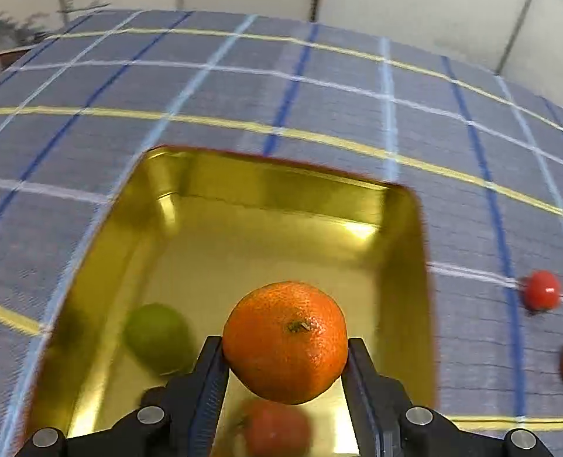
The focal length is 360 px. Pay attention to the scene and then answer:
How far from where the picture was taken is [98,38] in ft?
1.436

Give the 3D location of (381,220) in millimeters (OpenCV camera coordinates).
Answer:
(69, -6, 242)

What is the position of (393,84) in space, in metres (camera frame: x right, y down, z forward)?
(0.135, -0.176, 0.397)

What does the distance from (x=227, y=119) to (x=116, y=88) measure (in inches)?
5.76

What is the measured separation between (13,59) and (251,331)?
1.796 m

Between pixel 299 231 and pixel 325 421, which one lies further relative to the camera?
pixel 299 231

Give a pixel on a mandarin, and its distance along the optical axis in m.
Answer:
(285,342), 0.097 m

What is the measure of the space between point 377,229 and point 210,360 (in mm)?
180

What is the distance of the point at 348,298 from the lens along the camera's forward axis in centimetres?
21.7

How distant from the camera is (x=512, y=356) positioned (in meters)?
0.198

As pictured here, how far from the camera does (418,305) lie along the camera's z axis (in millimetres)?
180

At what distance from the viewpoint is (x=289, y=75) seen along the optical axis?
0.380m

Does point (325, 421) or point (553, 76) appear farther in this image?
point (553, 76)

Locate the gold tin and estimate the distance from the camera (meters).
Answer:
(405, 232), 0.220 meters

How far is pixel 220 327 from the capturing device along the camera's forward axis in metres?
0.198

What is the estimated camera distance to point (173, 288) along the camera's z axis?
0.686 feet

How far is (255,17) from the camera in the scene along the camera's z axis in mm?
498

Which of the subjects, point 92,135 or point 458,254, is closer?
point 458,254

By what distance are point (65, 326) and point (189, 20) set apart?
1.650 feet
